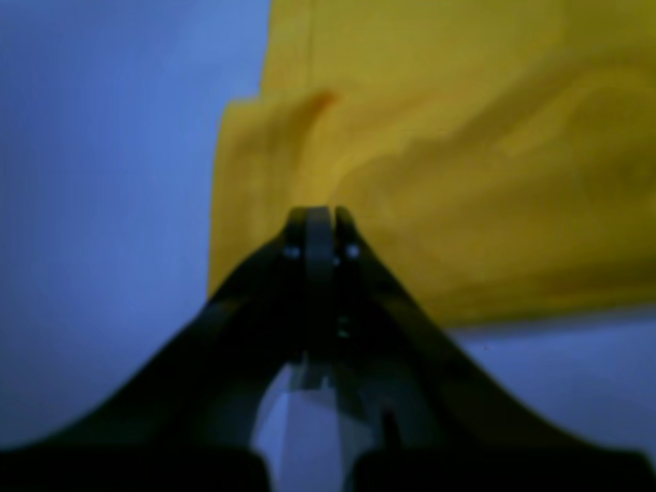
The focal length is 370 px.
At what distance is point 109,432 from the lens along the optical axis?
0.049 m

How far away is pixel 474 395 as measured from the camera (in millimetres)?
59

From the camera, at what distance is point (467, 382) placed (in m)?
0.062

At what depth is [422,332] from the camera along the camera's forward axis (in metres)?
0.073

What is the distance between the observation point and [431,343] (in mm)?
70

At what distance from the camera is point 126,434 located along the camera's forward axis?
0.160 feet
